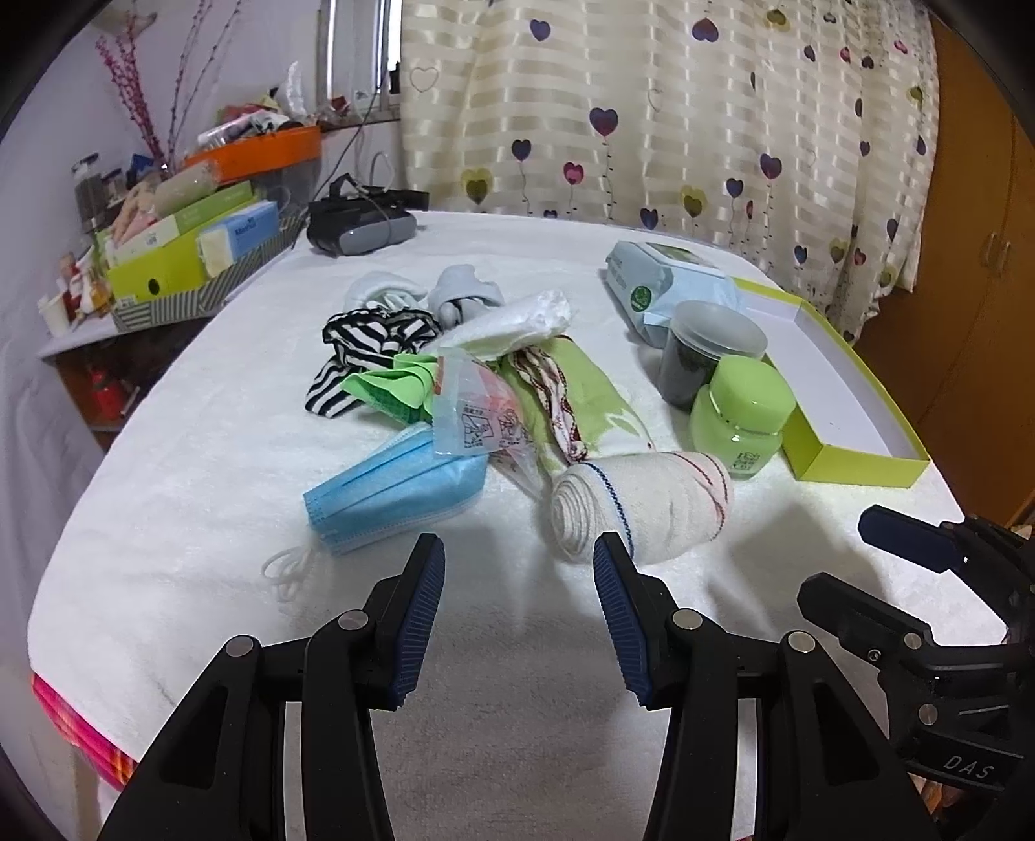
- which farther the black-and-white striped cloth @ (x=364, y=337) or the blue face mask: the black-and-white striped cloth
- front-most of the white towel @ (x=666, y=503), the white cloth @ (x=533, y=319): the white towel
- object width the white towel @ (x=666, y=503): 45 mm
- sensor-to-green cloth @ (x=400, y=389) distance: 176 mm
